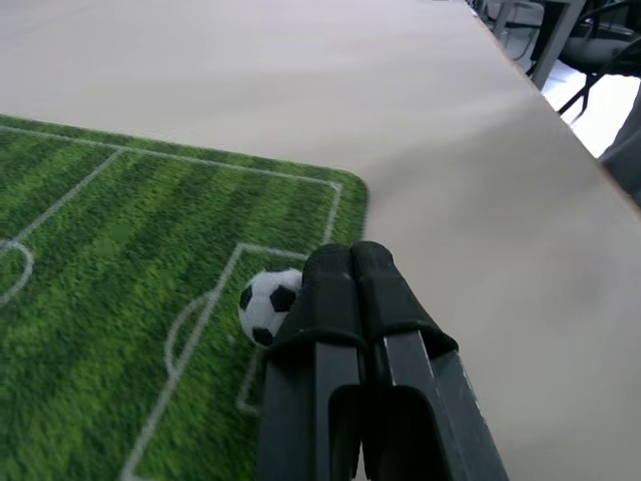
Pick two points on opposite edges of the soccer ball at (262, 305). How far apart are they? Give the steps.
Real size: about 2.0 cm
Edges: (247, 335), (281, 272)
Size in pixels = sqrt((281 - 247)^2 + (335 - 272)^2) = 72 px
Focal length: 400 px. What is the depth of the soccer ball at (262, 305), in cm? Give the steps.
Distance = focal length * real size / size in pixels = 400 * 2.0 / 72 = 11.1 cm
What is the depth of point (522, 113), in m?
0.268
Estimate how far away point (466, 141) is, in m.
0.228
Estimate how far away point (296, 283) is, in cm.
10.8
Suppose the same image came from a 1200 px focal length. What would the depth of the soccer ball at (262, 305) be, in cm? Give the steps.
Distance = focal length * real size / size in pixels = 1200 * 2.0 / 72 = 33.3 cm
